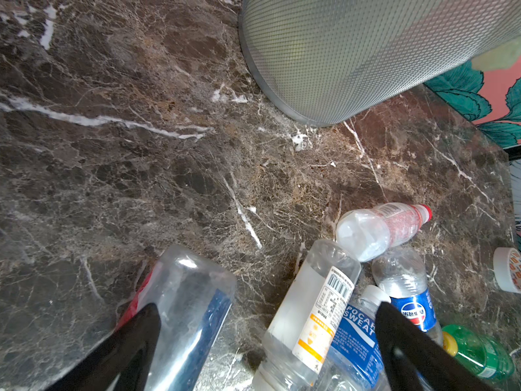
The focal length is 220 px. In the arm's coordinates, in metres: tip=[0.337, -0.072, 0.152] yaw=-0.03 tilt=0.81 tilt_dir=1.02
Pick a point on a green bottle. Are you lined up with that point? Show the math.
Green bottle: pixel (479, 352)
Going straight down, the gripper lands at: (197, 273)
Gap right in the picture ≈ 0.399 m
Gap up in the picture ≈ -0.122 m
Picture right, in the arm's axes = (cos(yaw), sin(yaw)) = (cos(-0.03), sin(-0.03)) = (1.000, -0.030)
Picture up, in the arm's axes = (-sin(yaw), cos(yaw)) = (0.030, 1.000)
Move = gap right × picture right + gap up × picture up = 0.399 × (1.000, -0.030) + (-0.122) × (0.030, 1.000) = (0.395, -0.134) m
New position = tip + move = (0.337, -0.072) + (0.395, -0.134) = (0.732, -0.206) m
Distance to move = √(0.395² + (-0.134)²) = 0.417 m
Lined up (within 0.02 m)? 0.417 ≥ 0.02, so no
